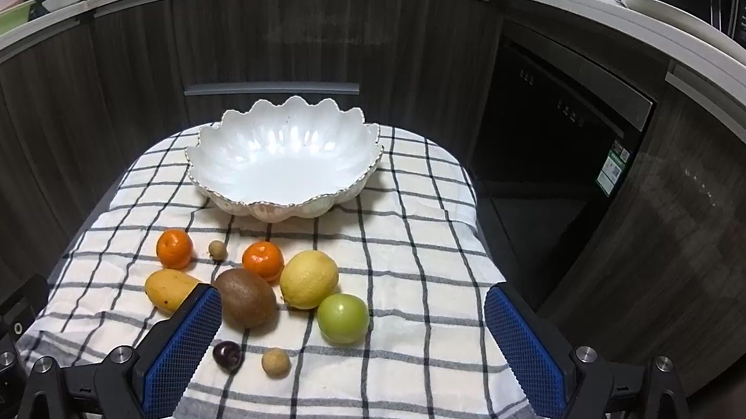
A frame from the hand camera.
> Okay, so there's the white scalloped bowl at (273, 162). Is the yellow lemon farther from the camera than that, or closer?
closer
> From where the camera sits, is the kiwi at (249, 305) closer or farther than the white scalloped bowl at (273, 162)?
closer
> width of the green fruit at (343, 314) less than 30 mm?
nope
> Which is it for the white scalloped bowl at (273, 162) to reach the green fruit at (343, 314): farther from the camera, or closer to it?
closer
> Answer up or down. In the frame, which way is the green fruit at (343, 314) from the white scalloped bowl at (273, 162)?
down
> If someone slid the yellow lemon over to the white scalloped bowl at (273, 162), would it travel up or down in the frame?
up
